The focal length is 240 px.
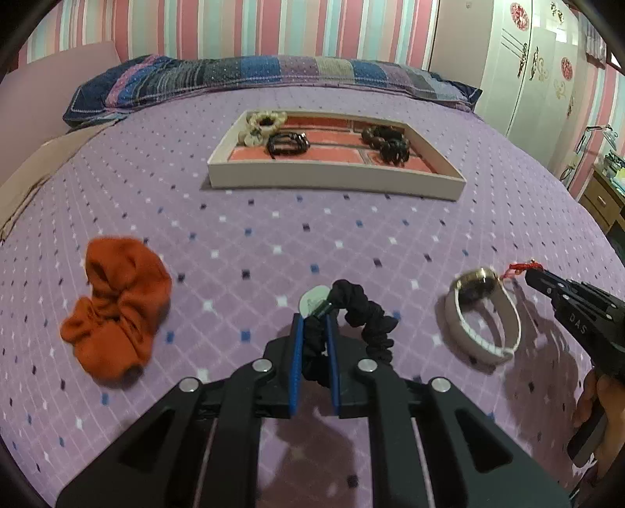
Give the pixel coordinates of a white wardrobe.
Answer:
(527, 67)

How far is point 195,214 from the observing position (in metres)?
0.230

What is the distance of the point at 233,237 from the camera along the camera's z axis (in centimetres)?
20.9

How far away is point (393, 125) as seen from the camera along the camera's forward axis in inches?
16.95

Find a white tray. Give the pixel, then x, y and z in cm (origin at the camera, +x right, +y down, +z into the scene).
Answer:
[332, 176], at (2.2, -9.1, 26.3)

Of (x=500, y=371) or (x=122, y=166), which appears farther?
(x=122, y=166)

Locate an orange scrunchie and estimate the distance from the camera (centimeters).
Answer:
[117, 309], 11.3 centimeters

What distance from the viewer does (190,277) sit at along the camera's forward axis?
17.3 centimetres

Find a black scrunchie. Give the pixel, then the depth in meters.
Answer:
(365, 319), 0.123 meters

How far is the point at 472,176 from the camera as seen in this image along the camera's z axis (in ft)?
1.203

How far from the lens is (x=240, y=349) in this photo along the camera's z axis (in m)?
0.139

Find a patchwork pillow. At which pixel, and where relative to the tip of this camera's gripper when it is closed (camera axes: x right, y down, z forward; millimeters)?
(274,74), offset (-163, -788, 652)

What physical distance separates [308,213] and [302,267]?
71mm

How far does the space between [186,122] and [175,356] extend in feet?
1.866

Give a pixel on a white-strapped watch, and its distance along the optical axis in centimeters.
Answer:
[484, 317], 16.6 centimeters

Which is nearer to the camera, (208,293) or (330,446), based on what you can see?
(330,446)

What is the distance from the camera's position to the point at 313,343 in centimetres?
11.0

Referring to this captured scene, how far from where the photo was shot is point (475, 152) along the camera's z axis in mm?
484

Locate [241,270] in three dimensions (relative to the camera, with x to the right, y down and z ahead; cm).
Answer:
(-5.7, 1.1, 18.3)

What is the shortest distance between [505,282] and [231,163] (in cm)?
32.5

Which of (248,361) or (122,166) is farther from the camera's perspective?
(122,166)

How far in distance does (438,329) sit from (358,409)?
0.411 ft

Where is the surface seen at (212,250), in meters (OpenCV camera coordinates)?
(-0.087, -0.005, 0.195)
